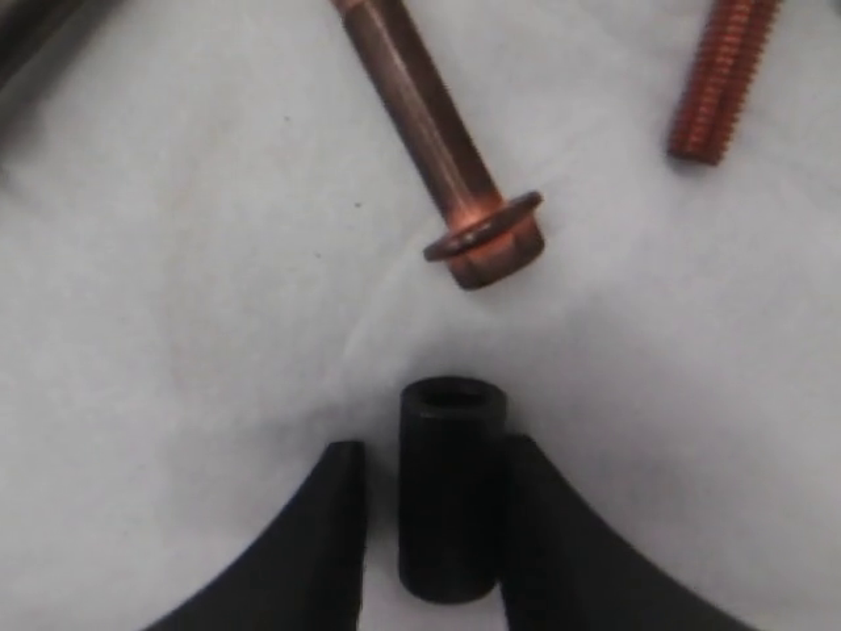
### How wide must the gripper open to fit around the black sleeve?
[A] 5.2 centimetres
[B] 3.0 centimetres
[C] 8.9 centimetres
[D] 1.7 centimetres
D

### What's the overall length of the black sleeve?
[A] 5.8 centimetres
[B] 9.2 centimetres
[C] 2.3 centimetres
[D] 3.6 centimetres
D

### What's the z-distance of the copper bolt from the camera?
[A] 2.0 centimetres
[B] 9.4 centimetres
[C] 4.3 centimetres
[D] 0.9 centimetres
B

